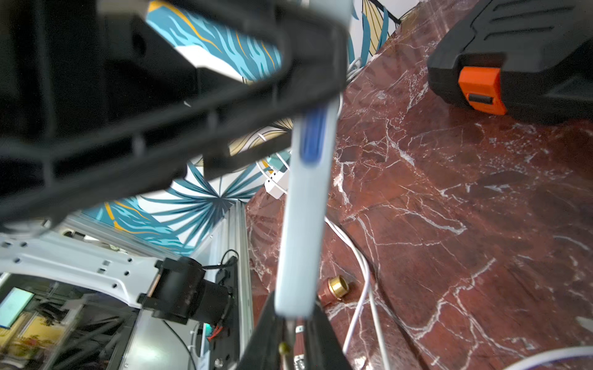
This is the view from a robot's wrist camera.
Q: Depth to the phone at (304, 208), please. A rough figure will do.
A: about 5 cm
Q: For this image, is the camera closer to the thin grey plug at (290, 330) or not, when compared with the spot at (506, 129)? Write 1 for yes and 0 for no.
A: 1
Q: Tell me which of the spot at (388, 271) and the spot at (352, 234) is more distant from the lens.
A: the spot at (352, 234)
Q: In this image, which is closer: the spot at (311, 342) or the spot at (150, 35)?
A: the spot at (311, 342)
